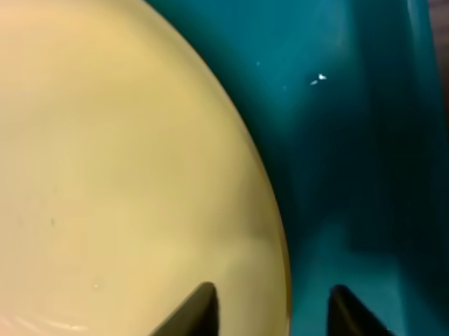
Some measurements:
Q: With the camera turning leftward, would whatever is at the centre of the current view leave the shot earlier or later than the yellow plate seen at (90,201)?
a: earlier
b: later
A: a
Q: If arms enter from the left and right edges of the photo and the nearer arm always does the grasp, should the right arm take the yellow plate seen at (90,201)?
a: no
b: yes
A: a
